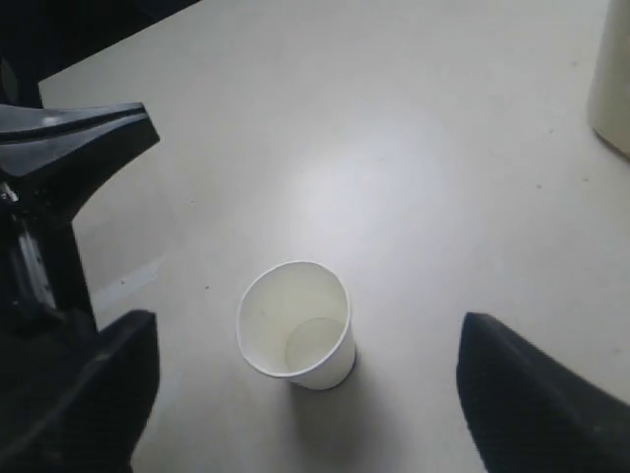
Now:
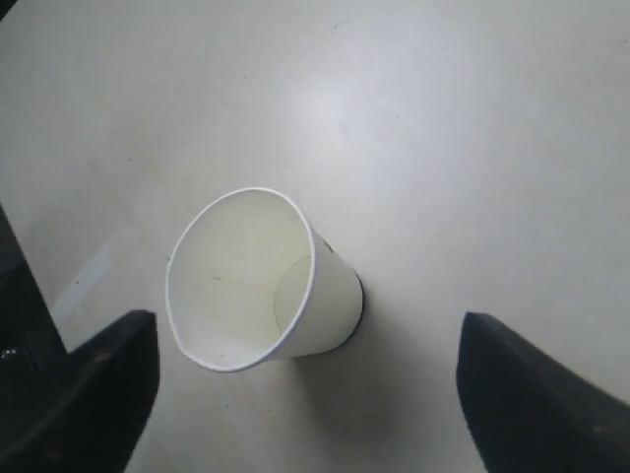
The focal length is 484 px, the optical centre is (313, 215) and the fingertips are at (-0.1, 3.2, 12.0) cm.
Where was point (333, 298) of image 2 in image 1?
[346, 351]
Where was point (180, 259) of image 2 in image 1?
[251, 293]
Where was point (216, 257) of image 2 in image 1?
[268, 299]
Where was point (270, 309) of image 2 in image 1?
[283, 346]
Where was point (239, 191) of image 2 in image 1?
[303, 261]
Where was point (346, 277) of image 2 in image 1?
[351, 342]
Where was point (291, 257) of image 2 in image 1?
[310, 315]
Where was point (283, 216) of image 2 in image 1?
[323, 287]
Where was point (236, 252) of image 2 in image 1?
[281, 300]
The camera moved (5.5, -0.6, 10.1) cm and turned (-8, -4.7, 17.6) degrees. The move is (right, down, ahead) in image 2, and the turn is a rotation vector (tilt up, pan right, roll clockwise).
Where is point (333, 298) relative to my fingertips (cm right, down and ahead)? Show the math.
In image 1: (346, 351)
Lens distortion: small
Corrected for the turn = (346, 351) rotated by (8, 4.7, -17.6) degrees = (413, 261)
Disparity in x = 413 - 333 = 80 px
Pixels from centre = 413 - 313 = 100 px
Depth = (focal length × move right - pixels from centre × move ahead) / disparity = (484 × 5.5 - 100 × 10.1) / 80 = (2662 - 1010) / 80 = 1652 / 80 = 20.6 cm
Right of the camera = (x - centre x) × depth / focal length = (333 - 313) × 20.6 / 484 = 0.9 cm
Down from the camera = (y - centre y) × depth / focal length = (298 - 215) × 20.6 / 484 = 3.5 cm
From the fingertips = (right, down, depth) - fingertips = (0.9, 3.5, 20.6) - (-0.1, 3.2, 12.0) = (1.0, 0.3, 8.6) cm
Would closing now pinch that exact spot? no
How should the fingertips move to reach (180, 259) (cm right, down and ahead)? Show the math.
In image 1: (251, 293)
Lens distortion: small
Corrected for the turn = (251, 293) rotated by (8, 4.7, -17.6) degrees = (307, 234)
Disparity in x = 307 - 180 = 127 px
Pixels from centre = 307 - 313 = -6 px
Depth = (focal length × move right - pixels from centre × move ahead) / disparity = (484 × 5.5 - (-6) × 10.1) / 127 = (2662 - (-60.6)) / 127 = 2722.6 / 127 = 21.4 cm
Right of the camera = (x - centre x) × depth / focal length = (180 - 313) × 21.4 / 484 = -5.9 cm
Down from the camera = (y - centre y) × depth / focal length = (259 - 215) × 21.4 / 484 = 1.9 cm
From the fingertips = (right, down, depth) - fingertips = (-5.9, 1.9, 21.4) - (-0.1, 3.2, 12.0) = (-5.8, -1.3, 9.4) cm
Would closing now pinch that exact spot? no
